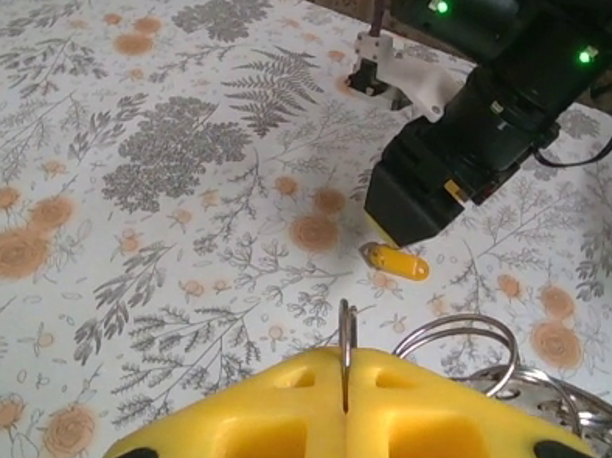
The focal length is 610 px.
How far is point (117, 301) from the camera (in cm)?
41.6
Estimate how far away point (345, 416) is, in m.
0.070
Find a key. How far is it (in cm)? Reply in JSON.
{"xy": [396, 263], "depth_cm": 47.6}
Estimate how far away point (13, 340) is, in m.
0.382
